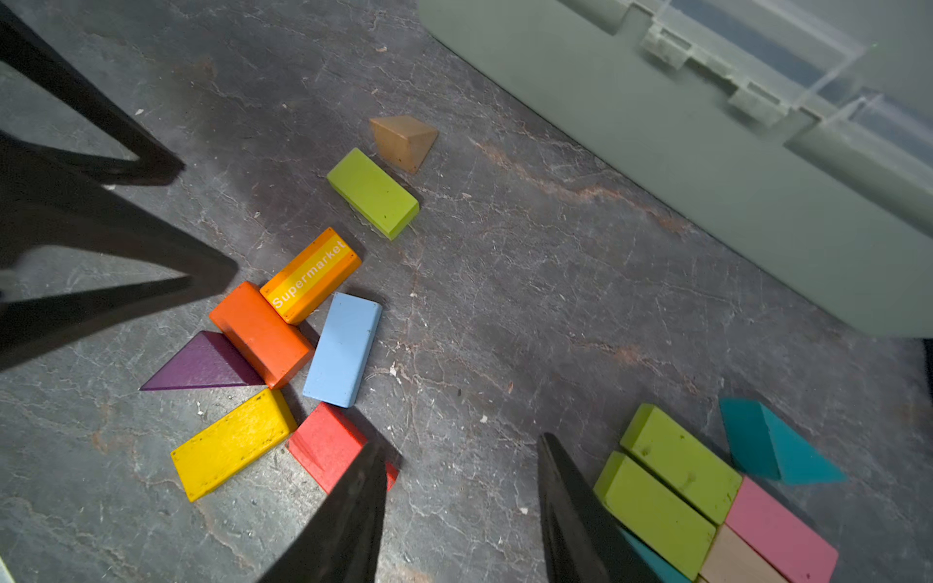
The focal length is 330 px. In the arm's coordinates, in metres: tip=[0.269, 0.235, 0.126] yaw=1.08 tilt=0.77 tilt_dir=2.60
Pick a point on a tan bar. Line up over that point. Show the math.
Tan bar: at (736, 558)
Where the gripper would land: (451, 429)
Offset right in the image ≈ 0.158 m
Offset up in the image ≈ -0.061 m
Image right, in the arm's axes = (cos(yaw), sin(yaw)) = (cos(1.08), sin(1.08)) = (0.471, 0.882)
Image up, in the arm's axes = (-sin(yaw), cos(yaw)) = (-0.882, 0.471)
Move = offset right * image right + offset up * image up = 0.158 * (0.471, 0.882) + (-0.061) * (-0.882, 0.471) = (0.128, 0.111) m
Target = tip + move = (0.269, 0.235) + (0.128, 0.111) = (0.397, 0.346) m
Length of the move = sqrt(0.128^2 + 0.111^2) = 0.169 m
Lined up already (within 0.02 m)? 0.169 >= 0.02, so no
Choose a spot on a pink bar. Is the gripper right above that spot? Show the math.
Pink bar: at (781, 529)
Where the gripper would land: (451, 429)
Offset right in the image ≈ 0.187 m
Offset up in the image ≈ -0.048 m
Image right, in the arm's axes = (cos(yaw), sin(yaw)) = (cos(1.08), sin(1.08)) = (0.471, 0.882)
Image up, in the arm's axes = (-sin(yaw), cos(yaw)) = (-0.882, 0.471)
Move = offset right * image right + offset up * image up = 0.187 * (0.471, 0.882) + (-0.048) * (-0.882, 0.471) = (0.130, 0.142) m
Target = tip + move = (0.269, 0.235) + (0.130, 0.142) = (0.399, 0.377) m
Length of the move = sqrt(0.130^2 + 0.142^2) = 0.193 m
Lined up (within 0.02 m)? 0.193 >= 0.02, so no
